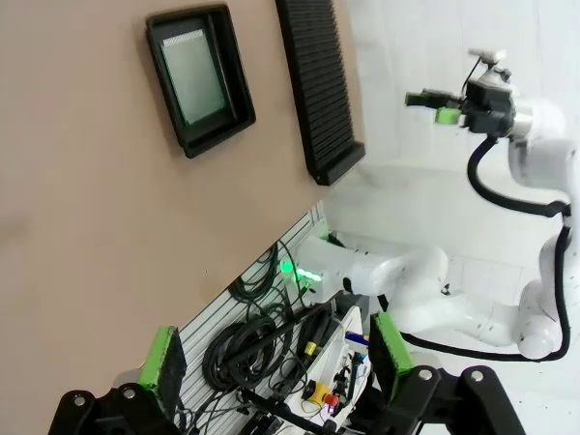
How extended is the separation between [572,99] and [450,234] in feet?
3.326

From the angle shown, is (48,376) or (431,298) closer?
(48,376)

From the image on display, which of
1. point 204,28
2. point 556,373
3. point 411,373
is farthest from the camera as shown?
point 556,373

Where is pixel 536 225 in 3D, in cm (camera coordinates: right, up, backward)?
(128.6, -4.0, -151.5)

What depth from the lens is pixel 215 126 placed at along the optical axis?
48.4 cm

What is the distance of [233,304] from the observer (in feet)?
2.641

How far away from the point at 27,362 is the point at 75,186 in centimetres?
21.3

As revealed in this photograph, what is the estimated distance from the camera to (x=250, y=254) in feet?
1.951

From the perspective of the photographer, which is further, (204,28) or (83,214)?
(204,28)

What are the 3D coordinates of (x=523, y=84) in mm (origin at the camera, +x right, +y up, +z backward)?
(1078, 614, -1279)

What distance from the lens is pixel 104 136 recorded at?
0.352 m

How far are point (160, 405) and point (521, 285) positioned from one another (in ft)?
7.008

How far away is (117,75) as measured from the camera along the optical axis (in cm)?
34.8

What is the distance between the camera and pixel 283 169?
63.3 cm

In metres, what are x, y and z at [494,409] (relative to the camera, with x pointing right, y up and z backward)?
(0.058, -0.054, -0.076)

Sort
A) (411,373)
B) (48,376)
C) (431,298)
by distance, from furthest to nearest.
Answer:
(431,298)
(48,376)
(411,373)

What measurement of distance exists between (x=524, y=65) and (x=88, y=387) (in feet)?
6.021

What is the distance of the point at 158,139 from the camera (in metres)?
0.411

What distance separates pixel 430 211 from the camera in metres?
1.858

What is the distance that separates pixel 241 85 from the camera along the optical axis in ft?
1.572

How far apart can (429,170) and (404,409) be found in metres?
1.846

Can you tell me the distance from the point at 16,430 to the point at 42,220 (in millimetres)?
269

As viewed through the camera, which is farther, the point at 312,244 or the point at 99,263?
the point at 312,244
